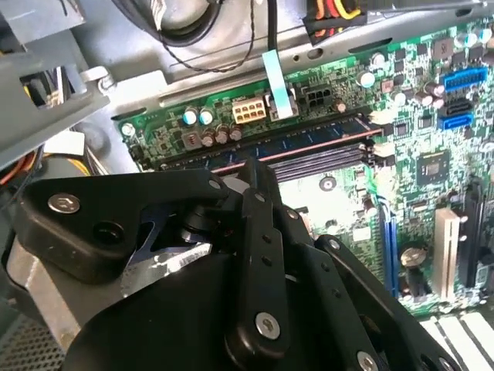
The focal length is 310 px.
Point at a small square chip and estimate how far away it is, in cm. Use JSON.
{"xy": [433, 165], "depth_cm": 20.7}
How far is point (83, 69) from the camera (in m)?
0.176
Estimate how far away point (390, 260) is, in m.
0.236
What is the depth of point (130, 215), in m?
0.077
